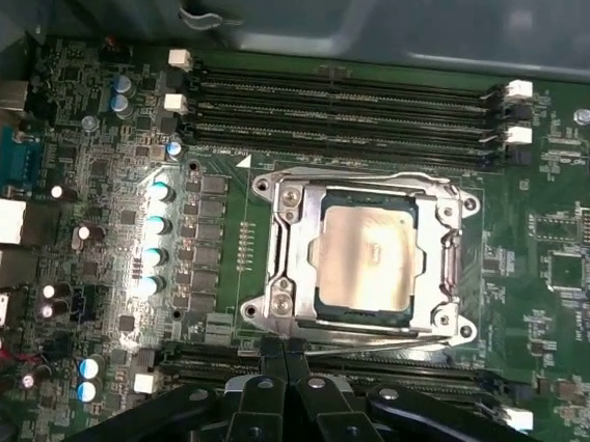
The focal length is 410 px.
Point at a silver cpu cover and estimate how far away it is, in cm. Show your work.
Location: (365, 270)
Opposite edges: (269, 253), (459, 262)
Apparent size = √((459 - 269)² + (262 - 253)²) = 190 px
Real size ≈ 8.2 cm
Depth = focal length × real size / apparent size = 410 × 8.2 / 190 = 17.7 cm
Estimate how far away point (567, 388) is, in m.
0.175
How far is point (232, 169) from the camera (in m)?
0.187
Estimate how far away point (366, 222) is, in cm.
17.7
